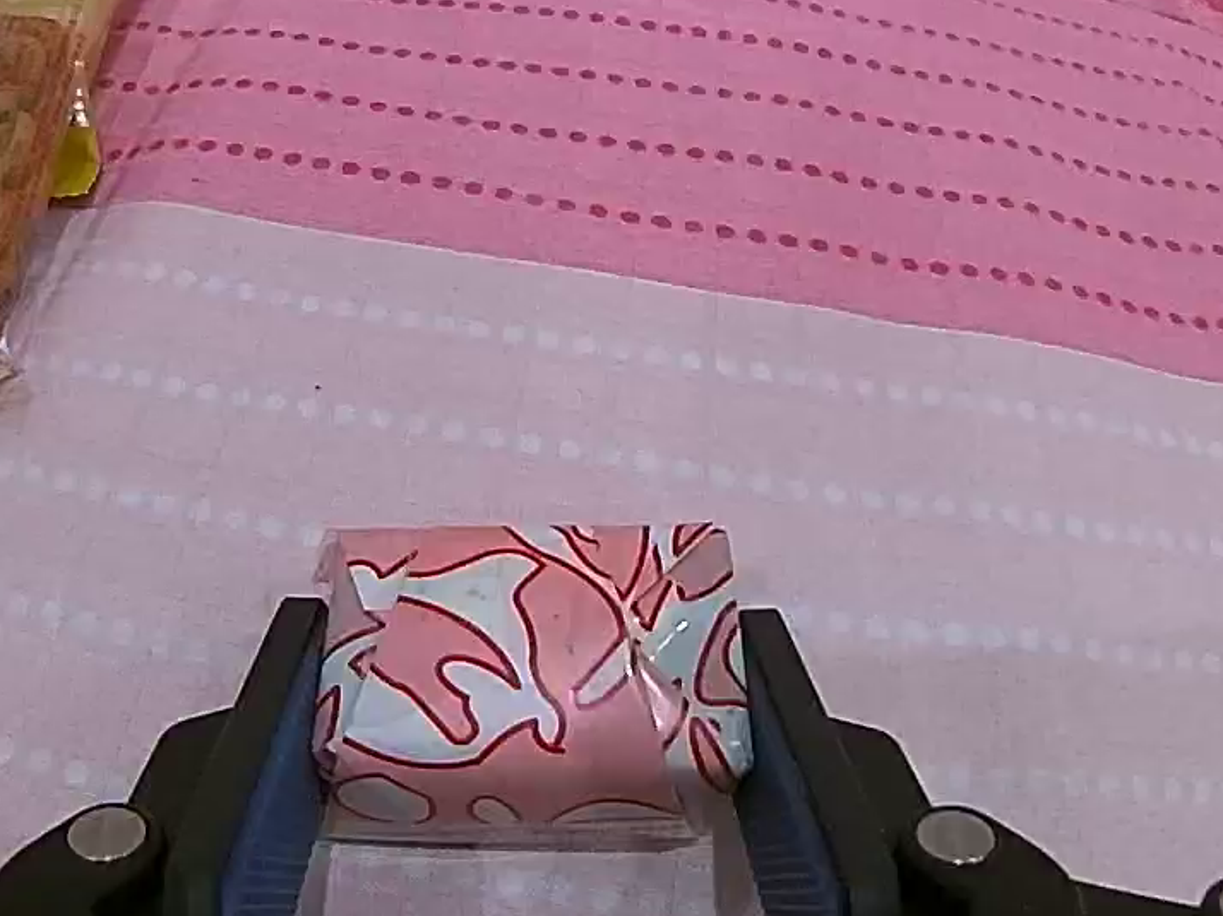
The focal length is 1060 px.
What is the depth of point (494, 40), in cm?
20.9
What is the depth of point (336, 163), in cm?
18.3
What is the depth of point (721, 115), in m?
0.194
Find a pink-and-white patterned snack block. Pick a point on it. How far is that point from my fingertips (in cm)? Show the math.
Where the fingertips would meet: pixel (535, 654), depth ~ 12.9 cm
Pink-and-white patterned snack block: pixel (519, 684), depth ~ 10.0 cm
Ahead = object depth - fingertip depth = 10.0 - 12.9 = -2.9 cm
Right of the fingertips ~ -0.2 cm
Down from the fingertips ~ -0.5 cm
Total distance = sqrt(ahead**2 + right**2 + down**2) = sqrt((-2.9)**2 + (-0.2)**2 + (-0.5)**2) = 2.9 cm
